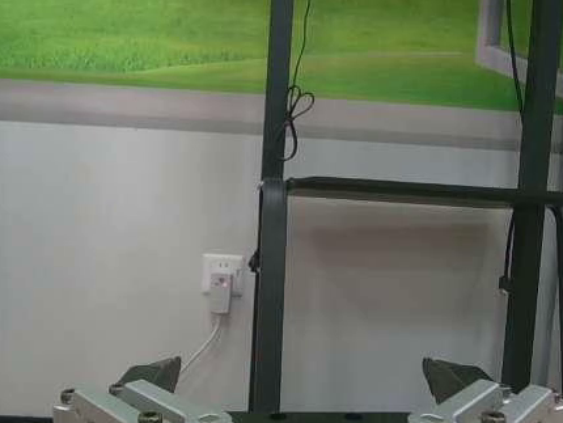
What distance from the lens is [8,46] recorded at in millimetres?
1065

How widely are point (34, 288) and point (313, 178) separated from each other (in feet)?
2.20

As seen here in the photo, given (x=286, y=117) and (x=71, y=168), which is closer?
(x=286, y=117)

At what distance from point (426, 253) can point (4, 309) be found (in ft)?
3.00

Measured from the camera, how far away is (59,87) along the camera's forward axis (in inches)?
42.18

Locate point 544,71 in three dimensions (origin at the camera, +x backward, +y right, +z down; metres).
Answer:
(-1.009, 0.507, -0.270)

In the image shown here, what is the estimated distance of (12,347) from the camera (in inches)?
41.93

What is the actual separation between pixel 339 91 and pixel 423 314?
0.52 meters

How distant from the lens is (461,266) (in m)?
1.12

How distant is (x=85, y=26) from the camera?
1.07 meters

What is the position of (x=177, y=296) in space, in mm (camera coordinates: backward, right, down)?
(-1083, -223, 183)

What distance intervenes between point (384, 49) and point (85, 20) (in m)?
0.62

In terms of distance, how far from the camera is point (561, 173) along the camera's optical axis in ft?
3.67

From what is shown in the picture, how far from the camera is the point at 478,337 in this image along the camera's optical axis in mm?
1121

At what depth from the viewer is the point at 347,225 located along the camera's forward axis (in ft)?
3.63

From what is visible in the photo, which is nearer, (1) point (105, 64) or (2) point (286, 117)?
(2) point (286, 117)

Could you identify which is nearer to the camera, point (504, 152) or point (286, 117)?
point (286, 117)

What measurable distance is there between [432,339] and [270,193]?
54.6 centimetres

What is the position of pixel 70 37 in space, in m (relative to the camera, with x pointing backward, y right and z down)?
(-1.072, -0.435, -0.357)

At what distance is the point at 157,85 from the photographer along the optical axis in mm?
1082

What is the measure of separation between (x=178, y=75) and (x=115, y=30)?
0.511 feet
